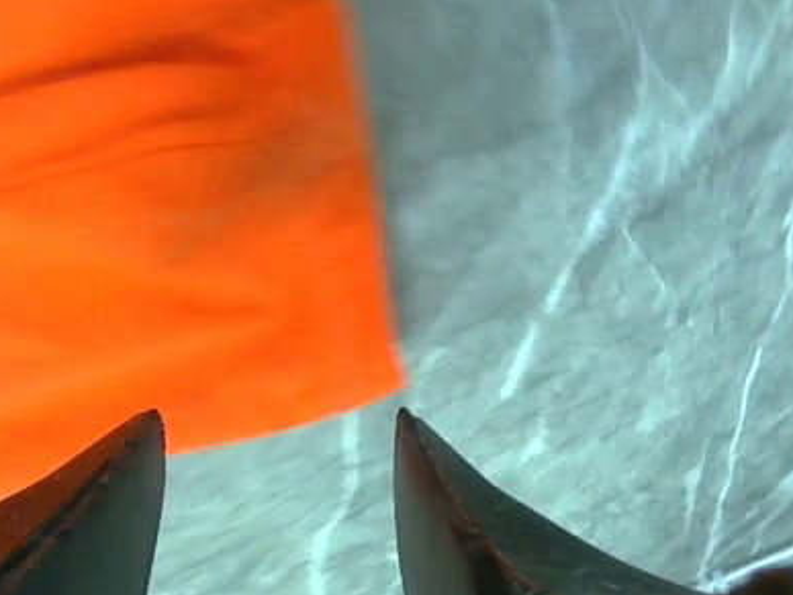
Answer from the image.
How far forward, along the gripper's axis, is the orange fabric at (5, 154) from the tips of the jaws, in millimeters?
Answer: 46 mm
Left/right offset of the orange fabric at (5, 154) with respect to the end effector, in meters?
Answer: Left: 0.054 m
